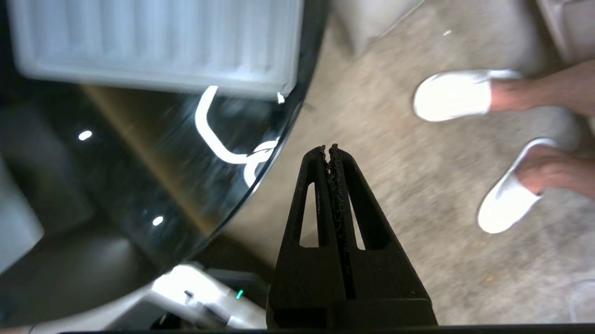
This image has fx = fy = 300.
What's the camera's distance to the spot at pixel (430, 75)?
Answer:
Roughly 70.8 cm
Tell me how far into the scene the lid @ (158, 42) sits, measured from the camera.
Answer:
Roughly 30.3 cm
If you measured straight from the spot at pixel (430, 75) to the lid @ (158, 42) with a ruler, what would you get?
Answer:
Roughly 61.7 cm
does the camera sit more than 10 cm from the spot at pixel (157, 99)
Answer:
Yep
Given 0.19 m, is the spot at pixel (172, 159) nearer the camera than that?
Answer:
Nope
